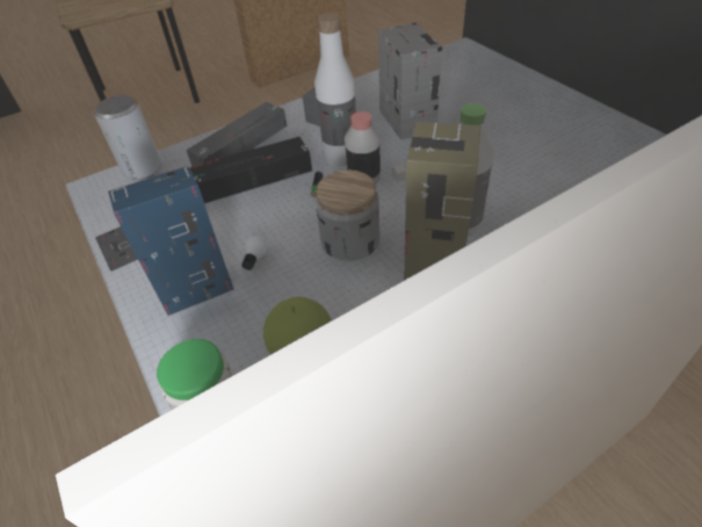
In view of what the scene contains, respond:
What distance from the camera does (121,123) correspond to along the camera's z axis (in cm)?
77.4

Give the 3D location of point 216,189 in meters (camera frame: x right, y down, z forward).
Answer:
(-0.209, -0.115, 0.791)

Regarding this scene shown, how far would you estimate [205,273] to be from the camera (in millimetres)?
634

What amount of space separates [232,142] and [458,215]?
1.522 ft

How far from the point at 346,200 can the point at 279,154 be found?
8.91 inches

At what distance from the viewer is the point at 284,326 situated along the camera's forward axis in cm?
54.4

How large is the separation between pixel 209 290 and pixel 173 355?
18.0 cm

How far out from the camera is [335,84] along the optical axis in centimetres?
74.1

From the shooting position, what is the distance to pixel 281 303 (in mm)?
569

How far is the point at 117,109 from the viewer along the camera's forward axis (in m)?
0.774

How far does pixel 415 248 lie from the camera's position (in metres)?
0.598

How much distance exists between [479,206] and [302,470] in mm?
472

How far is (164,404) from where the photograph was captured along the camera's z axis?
1.866 feet

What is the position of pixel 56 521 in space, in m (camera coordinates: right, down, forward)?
(-0.658, 0.576, 1.157)

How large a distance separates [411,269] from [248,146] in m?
0.419

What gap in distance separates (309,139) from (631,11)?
56.8cm

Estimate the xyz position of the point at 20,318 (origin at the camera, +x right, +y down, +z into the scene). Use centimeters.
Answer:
(-100.5, 16.7, 156.2)

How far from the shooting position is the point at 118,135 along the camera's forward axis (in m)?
0.786
